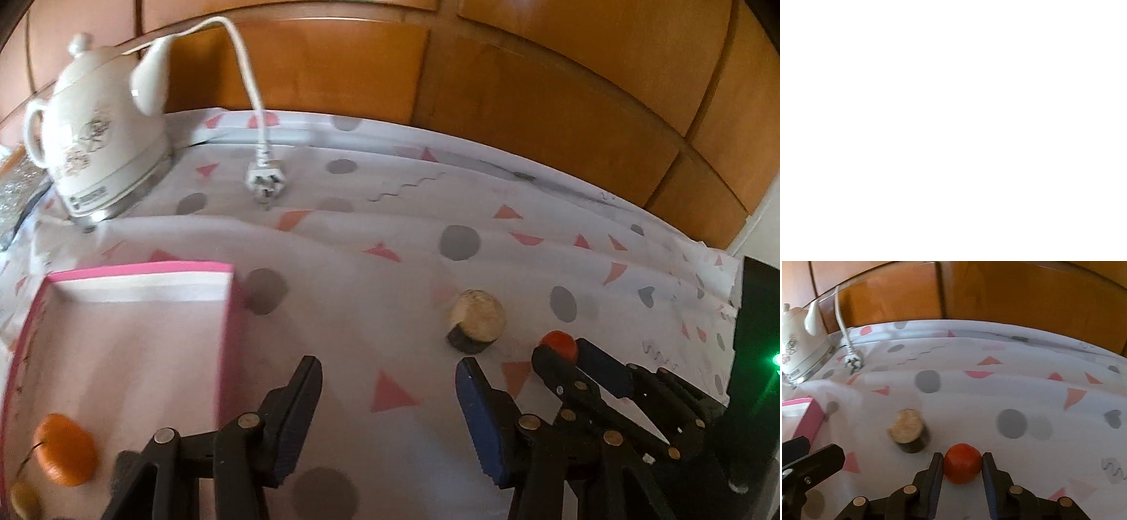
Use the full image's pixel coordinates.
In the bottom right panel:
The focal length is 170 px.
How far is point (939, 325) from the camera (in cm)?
27.5
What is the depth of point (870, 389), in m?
0.186
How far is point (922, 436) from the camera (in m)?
0.136
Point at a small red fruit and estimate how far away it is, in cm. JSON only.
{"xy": [962, 463], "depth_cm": 10.9}
